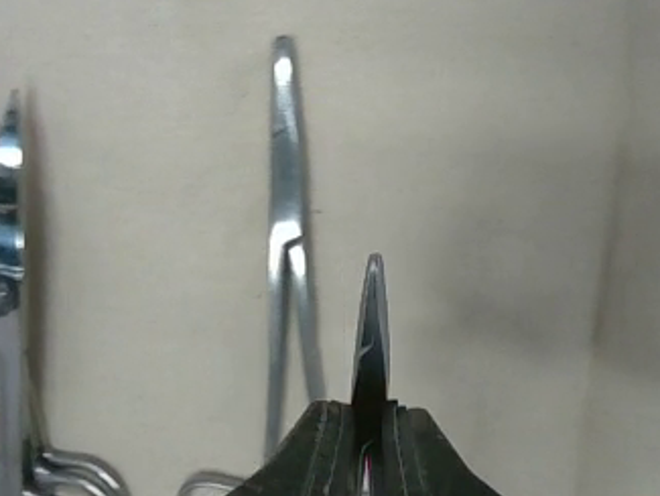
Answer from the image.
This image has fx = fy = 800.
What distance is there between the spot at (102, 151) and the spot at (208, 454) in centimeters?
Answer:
about 8 cm
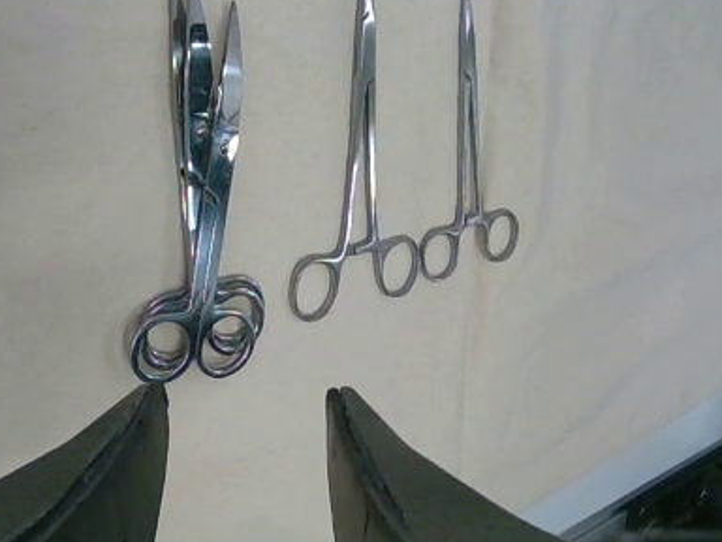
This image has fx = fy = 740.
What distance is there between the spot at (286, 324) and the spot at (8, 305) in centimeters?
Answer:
about 11 cm
